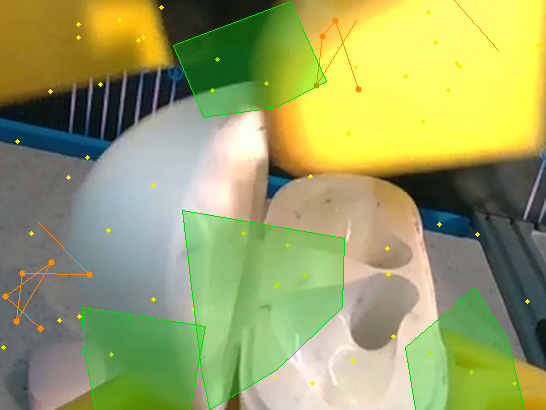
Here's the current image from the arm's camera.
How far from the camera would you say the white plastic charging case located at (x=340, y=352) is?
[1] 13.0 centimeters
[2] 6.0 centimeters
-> [2]
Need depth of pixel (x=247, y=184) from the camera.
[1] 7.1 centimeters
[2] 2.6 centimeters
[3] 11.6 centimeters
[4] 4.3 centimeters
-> [1]
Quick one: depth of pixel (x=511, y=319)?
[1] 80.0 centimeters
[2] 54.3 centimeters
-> [2]
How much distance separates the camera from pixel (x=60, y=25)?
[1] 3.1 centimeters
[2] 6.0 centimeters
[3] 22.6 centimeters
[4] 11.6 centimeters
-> [4]
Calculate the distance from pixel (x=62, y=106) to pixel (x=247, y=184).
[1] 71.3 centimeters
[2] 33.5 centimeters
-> [1]
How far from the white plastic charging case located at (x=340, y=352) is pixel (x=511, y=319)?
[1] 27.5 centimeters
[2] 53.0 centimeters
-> [2]
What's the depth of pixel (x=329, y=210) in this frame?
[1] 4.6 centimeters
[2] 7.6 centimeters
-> [2]
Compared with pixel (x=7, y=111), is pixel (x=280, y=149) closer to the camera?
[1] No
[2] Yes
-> [2]
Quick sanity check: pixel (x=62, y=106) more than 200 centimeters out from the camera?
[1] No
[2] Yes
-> [1]
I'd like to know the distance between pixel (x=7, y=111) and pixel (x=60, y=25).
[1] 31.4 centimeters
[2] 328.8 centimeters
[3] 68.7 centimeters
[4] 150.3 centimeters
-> [3]
